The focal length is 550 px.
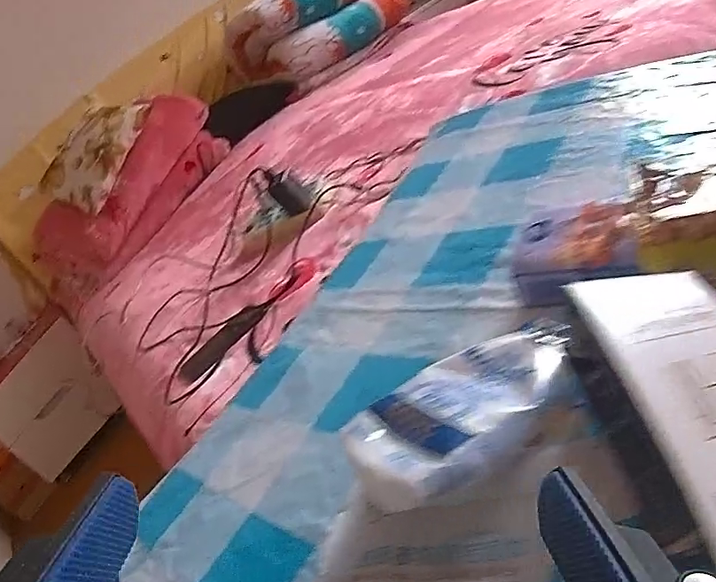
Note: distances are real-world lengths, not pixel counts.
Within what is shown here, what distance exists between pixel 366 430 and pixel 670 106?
1.062ft

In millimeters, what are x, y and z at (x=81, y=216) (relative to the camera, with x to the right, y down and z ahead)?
(-883, -252, 1590)

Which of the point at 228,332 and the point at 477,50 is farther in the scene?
the point at 477,50

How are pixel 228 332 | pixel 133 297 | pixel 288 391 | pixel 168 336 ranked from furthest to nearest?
pixel 133 297, pixel 168 336, pixel 228 332, pixel 288 391

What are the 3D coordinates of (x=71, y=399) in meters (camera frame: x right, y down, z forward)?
(-1.029, 0.375, 1.744)

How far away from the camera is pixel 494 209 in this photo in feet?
1.190

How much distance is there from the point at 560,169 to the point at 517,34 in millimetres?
901

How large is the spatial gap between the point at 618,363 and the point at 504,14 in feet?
4.869

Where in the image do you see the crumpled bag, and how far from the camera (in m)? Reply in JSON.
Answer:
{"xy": [453, 425], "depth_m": 0.169}

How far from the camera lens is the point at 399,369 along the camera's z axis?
28.7cm

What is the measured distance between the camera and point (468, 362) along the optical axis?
0.665ft

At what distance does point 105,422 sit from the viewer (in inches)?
72.92

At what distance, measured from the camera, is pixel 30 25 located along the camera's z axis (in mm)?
1803

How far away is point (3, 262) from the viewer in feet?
6.148

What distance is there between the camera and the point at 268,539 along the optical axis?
23.9 cm

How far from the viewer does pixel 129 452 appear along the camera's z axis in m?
1.644

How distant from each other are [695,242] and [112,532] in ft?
0.720

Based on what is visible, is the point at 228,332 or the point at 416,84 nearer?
the point at 228,332
